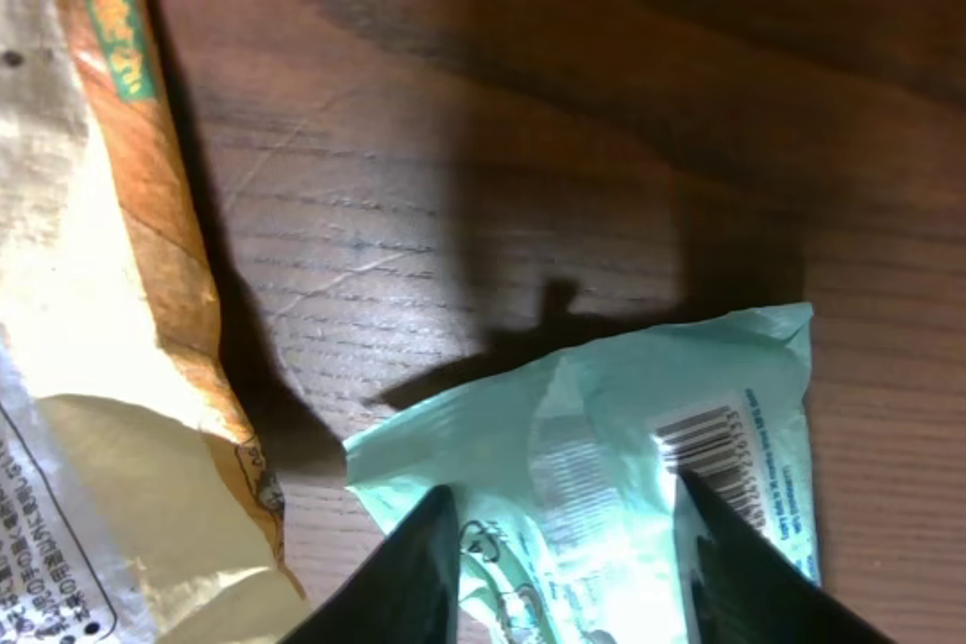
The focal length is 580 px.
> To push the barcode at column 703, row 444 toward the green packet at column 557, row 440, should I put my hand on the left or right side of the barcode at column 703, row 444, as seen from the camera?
right
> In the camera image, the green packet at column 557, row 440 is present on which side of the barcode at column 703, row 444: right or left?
left
